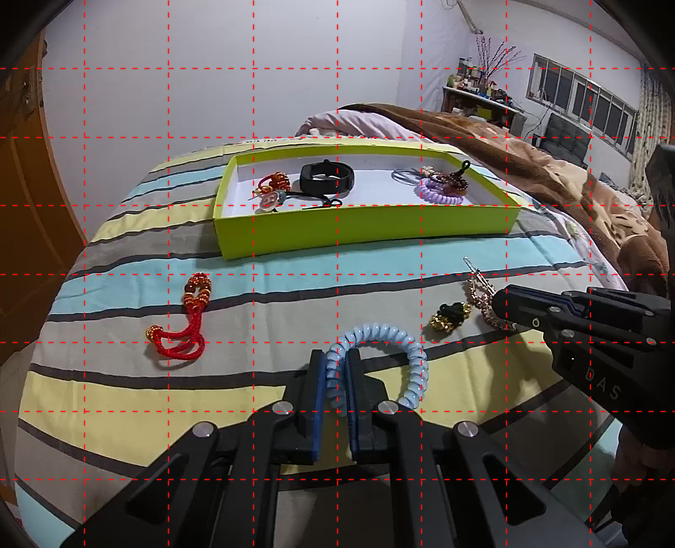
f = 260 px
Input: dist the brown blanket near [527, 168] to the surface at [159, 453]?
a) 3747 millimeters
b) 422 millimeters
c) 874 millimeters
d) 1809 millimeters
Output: c
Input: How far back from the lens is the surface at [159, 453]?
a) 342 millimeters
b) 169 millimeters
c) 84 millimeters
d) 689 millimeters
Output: c
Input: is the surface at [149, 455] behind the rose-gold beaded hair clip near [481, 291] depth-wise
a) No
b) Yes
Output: a
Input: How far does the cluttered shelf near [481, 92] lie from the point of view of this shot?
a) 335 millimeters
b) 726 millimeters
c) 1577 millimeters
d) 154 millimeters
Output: c
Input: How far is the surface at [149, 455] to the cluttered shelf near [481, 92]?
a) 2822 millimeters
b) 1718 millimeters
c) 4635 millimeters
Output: a
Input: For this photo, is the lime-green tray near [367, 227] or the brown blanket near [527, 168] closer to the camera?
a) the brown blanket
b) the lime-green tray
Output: b
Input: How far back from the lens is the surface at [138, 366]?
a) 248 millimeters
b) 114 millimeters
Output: b
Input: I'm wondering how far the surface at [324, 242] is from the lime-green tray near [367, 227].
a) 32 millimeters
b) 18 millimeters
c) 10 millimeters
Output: a
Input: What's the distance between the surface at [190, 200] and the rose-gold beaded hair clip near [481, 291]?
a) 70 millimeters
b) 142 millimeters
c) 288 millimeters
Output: c
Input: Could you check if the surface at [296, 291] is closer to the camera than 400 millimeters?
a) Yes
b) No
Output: a
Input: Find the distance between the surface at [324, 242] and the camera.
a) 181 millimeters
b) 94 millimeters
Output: a
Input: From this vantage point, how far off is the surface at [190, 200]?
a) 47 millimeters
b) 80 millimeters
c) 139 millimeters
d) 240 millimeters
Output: d
